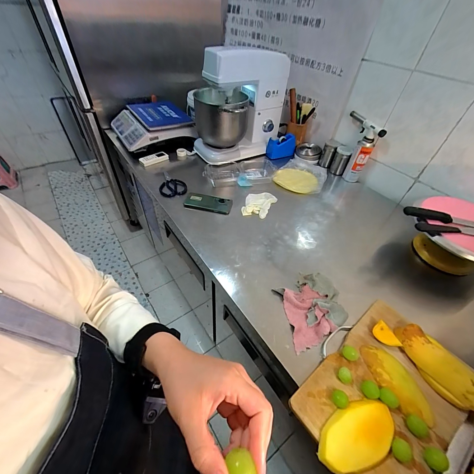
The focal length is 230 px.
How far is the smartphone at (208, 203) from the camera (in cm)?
83.8
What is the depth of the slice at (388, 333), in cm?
51.5
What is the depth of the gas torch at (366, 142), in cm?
96.1
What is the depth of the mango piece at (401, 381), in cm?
45.6
